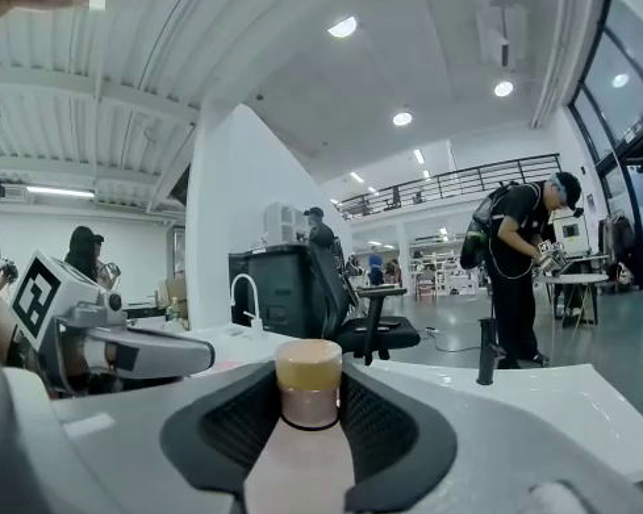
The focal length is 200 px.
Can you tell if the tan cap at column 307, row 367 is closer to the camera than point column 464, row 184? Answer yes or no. yes
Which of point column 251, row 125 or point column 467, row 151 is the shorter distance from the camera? point column 251, row 125
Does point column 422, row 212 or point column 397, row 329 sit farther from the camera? point column 422, row 212
